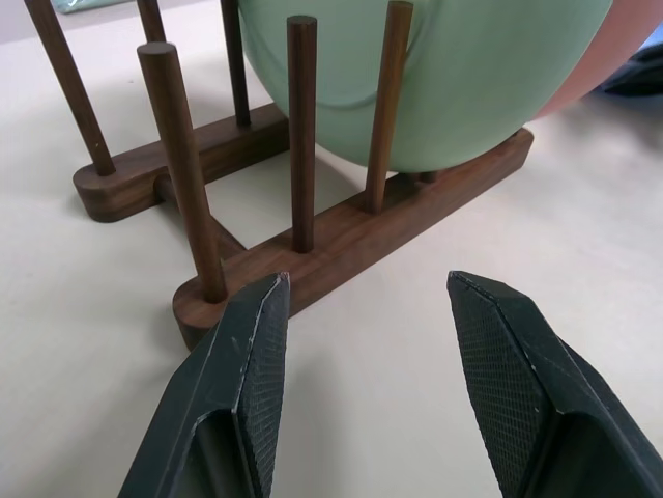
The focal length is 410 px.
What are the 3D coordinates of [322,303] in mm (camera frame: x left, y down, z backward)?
(3, 21, -161)

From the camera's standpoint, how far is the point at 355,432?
0.409ft

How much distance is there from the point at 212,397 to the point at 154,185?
0.496 feet

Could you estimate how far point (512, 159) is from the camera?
0.221 metres

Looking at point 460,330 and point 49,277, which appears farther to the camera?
point 49,277

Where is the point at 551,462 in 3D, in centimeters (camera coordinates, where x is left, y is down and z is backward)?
(-3.4, 3.3, -6.3)

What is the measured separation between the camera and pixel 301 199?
0.136 meters

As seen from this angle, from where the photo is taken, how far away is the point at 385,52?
0.399 feet

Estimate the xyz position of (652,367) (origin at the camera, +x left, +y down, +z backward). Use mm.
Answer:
(-121, 44, -151)

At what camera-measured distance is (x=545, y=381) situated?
62 mm

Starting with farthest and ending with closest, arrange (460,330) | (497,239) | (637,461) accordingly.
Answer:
1. (497,239)
2. (460,330)
3. (637,461)

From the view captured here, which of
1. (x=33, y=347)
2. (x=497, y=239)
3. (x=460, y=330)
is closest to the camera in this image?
(x=460, y=330)

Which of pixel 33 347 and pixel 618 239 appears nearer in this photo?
pixel 33 347

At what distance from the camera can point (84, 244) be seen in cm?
17.9

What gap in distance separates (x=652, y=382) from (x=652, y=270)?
6.7cm

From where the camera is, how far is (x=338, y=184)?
8.42 inches

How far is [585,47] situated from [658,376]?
0.120 metres

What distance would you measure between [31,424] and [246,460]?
0.323 feet

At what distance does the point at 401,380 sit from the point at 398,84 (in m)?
0.097

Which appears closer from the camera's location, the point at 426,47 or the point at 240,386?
the point at 240,386

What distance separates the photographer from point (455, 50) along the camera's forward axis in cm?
11.9

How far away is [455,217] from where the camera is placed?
0.671 ft
